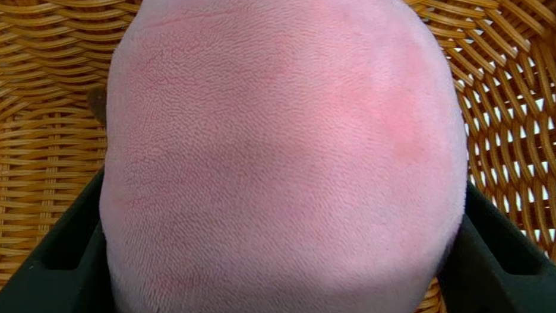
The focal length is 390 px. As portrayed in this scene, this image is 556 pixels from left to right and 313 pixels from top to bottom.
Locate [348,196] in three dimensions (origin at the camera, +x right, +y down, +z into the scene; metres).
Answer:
(0.011, 0.006, 0.062)

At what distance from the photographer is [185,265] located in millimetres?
62

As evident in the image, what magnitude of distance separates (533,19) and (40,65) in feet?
0.687

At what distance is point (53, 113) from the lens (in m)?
0.196

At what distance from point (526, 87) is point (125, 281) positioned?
0.553ft

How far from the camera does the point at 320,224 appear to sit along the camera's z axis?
0.061 meters

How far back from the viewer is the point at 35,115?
0.636 feet

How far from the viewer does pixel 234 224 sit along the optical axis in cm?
6.1

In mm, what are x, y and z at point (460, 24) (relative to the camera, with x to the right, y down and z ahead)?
(77, -56, 172)

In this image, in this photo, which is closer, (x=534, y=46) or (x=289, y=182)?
(x=289, y=182)

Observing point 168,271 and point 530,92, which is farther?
point 530,92

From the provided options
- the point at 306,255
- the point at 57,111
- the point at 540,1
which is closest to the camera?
the point at 306,255

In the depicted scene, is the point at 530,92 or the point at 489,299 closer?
the point at 489,299

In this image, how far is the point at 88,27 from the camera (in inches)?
6.14

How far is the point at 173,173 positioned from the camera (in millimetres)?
64

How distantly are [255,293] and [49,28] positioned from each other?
0.153m

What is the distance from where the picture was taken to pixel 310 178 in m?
0.061

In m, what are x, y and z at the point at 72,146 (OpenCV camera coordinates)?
(-0.108, -0.005, 0.193)

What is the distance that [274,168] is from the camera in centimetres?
6.1

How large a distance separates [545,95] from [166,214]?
15.8cm

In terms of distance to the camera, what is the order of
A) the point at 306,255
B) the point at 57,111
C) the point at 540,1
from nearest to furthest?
1. the point at 306,255
2. the point at 540,1
3. the point at 57,111

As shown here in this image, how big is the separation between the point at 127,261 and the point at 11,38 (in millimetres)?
146

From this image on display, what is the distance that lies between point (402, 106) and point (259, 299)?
4.1 cm
